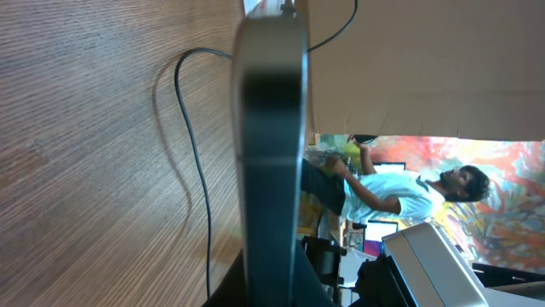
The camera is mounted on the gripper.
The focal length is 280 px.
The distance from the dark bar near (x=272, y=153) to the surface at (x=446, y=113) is 88.5 centimeters.
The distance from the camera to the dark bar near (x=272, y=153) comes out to 4.6 centimeters.
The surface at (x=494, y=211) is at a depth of 208.9 centimeters.
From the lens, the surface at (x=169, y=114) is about 28.5 centimeters away.
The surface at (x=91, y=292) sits 21.8 centimeters from the camera.
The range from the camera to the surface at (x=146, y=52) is 25.2 centimeters.
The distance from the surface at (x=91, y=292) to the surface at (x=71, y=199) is 8.1 centimeters.
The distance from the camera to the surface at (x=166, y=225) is 29.5 centimeters.
